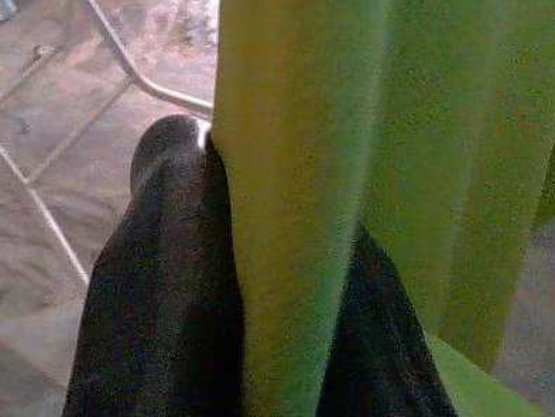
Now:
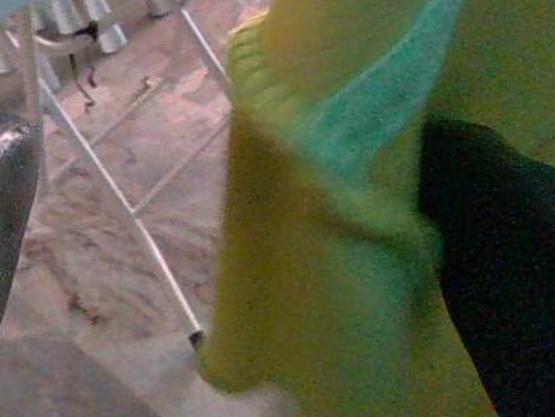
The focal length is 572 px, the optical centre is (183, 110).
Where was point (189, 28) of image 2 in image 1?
out of view
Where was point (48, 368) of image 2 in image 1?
out of view
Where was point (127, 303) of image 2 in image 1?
[22, 275]
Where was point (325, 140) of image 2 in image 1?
moved
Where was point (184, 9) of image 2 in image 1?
out of view
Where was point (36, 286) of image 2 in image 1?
out of view
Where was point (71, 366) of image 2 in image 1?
out of view
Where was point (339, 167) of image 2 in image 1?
moved
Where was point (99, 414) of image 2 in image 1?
out of view
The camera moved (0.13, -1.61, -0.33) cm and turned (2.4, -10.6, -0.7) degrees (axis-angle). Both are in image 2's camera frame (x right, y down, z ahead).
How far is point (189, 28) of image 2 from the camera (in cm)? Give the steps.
Match in image 1: out of view, so can't triangulate
Depth by eye: about 112.9 cm
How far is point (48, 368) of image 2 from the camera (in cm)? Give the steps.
Match in image 1: out of view, so can't triangulate
Depth by eye: about 96.6 cm
